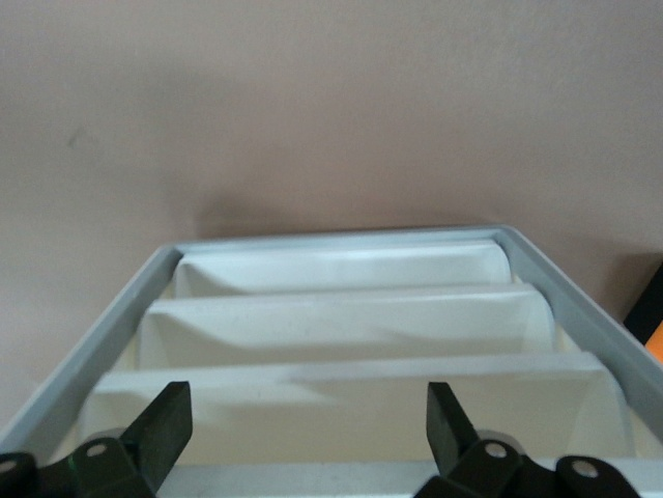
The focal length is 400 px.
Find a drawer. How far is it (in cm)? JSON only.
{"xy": [312, 415], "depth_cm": 20.0}
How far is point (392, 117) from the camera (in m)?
0.29
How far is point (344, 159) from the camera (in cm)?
30.6
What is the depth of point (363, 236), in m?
0.32
